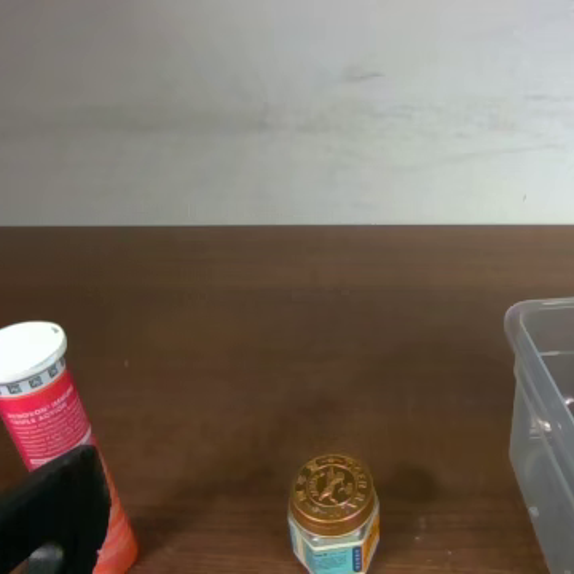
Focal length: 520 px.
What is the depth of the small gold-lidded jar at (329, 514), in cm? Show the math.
True size ≈ 4.2 cm
Opposite edges: (289, 514), (378, 514)
Size in the image = 378 - 289 = 89 px
Depth = focal length * true size / size in the image = 520 * 4.2 / 89 = 24.5 cm
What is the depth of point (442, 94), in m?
0.569
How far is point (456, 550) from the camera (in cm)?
26.9
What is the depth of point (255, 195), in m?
0.645
